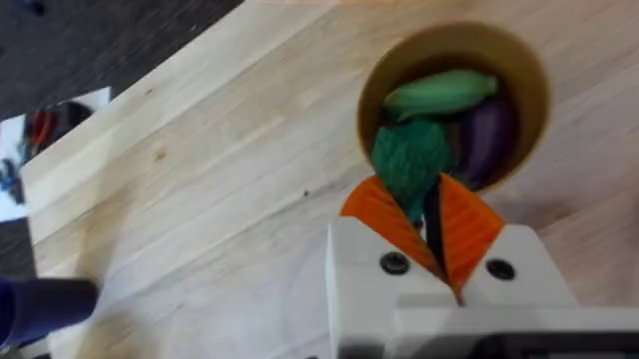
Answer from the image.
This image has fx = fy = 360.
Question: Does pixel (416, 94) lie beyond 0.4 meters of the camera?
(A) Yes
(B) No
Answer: B

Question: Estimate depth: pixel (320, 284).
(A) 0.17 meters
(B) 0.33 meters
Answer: B

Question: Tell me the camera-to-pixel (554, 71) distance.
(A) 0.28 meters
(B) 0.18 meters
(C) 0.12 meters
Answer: A

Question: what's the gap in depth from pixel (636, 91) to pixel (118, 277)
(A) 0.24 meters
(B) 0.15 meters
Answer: B

